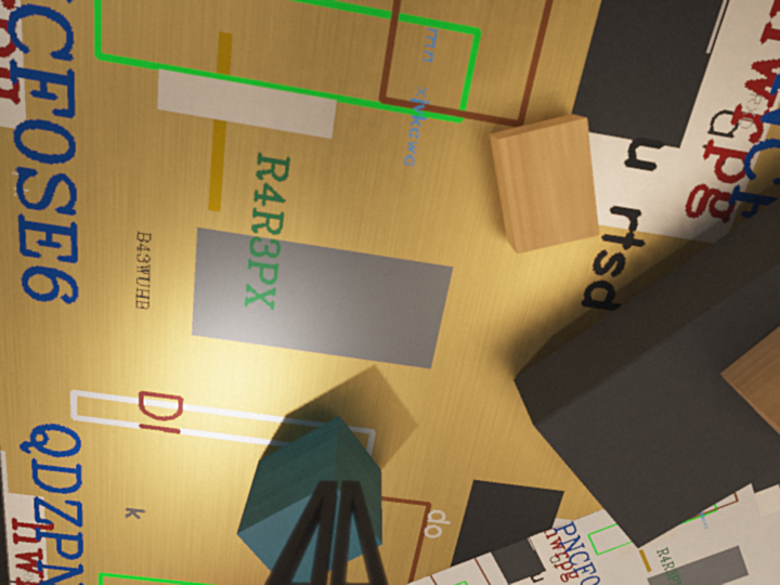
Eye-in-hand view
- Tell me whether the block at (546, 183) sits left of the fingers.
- Nope.
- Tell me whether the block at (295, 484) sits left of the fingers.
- Yep.
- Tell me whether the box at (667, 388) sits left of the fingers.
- Nope.
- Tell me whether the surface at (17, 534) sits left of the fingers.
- Yep.
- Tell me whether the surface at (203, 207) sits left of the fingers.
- Yep.
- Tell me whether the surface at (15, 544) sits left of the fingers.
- Yep.
